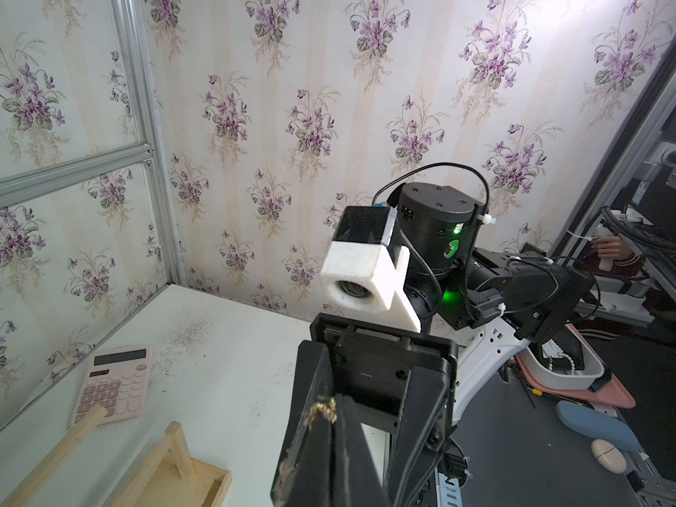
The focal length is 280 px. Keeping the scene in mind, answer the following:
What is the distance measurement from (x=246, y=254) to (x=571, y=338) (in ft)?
3.14

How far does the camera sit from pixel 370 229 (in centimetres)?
15.2

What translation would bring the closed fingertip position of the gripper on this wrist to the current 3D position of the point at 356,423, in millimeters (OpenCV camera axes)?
(5, -5, -15)

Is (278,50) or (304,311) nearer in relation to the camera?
(278,50)

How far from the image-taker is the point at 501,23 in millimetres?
504

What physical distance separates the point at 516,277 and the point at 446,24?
47.4 cm

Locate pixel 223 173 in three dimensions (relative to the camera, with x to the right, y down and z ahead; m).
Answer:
(-0.304, -0.199, 0.753)

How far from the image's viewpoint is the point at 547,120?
1.826 feet

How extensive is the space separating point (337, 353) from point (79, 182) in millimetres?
705

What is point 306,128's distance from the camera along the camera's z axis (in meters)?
0.66

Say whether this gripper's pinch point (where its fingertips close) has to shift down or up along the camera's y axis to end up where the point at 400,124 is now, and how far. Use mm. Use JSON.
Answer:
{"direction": "up", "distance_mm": 313}

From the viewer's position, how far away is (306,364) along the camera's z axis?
0.17 m

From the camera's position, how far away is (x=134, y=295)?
0.81 metres

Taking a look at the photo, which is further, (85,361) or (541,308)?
(85,361)

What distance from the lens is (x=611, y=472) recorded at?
2.021 ft

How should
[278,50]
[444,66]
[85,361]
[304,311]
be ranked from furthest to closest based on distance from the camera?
[304,311], [85,361], [278,50], [444,66]

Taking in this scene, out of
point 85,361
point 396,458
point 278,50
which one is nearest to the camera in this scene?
point 396,458

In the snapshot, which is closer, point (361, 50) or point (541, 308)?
point (541, 308)

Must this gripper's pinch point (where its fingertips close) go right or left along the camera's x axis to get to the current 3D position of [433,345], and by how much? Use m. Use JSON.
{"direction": "right", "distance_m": 0.062}

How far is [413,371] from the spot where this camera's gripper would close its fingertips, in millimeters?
87

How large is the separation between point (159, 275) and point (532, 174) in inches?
40.76

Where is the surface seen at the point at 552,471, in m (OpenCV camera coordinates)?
(0.449, 0.426, 0.601)

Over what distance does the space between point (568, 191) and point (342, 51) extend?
1.807 feet

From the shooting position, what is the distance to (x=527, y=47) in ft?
1.68

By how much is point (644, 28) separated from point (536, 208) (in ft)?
1.02

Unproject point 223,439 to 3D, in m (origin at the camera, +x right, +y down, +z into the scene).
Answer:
(-0.226, 0.342, 0.563)

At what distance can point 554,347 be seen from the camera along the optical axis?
79.5 cm
